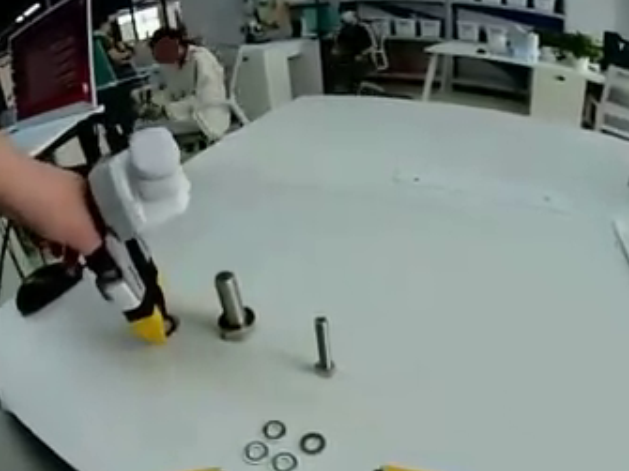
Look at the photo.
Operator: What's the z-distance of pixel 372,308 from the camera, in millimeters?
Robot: 390 mm.
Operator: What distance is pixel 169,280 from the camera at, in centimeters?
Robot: 46.2 cm.
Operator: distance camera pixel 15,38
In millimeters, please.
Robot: 663 mm.
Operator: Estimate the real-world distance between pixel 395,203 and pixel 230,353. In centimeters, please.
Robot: 33.5 cm.
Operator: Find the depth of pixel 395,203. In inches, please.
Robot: 22.6 in.
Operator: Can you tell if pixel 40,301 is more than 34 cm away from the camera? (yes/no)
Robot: Yes.
